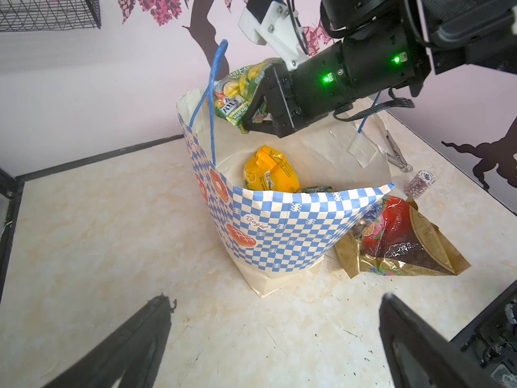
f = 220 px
What up/down adjustment of the end effector, in its own frame, centers it on the green packet at pixel (235,89)? Use millimeters.
63 mm up
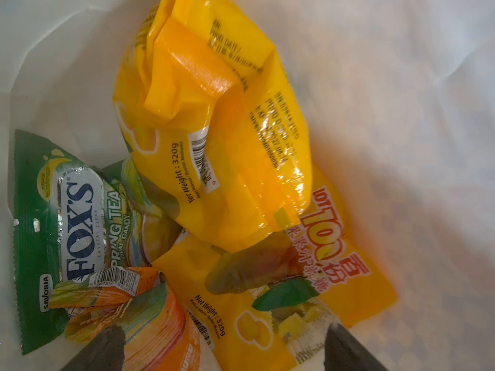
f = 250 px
What up/down adjustment of the end effector, in its own frame, centers it on the orange-yellow packet at pixel (211,121)? Use millimeters.
64 mm up
